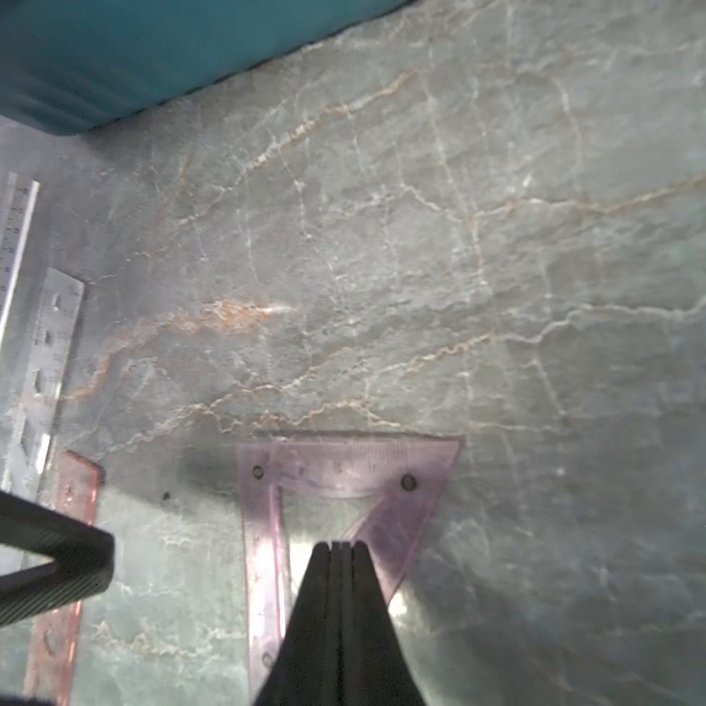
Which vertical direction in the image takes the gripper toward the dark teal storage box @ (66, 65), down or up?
up
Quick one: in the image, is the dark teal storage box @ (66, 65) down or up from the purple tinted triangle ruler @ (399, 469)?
up
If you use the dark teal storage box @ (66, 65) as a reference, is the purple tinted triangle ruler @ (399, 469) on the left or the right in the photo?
right
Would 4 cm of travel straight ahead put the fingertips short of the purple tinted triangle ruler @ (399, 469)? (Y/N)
N
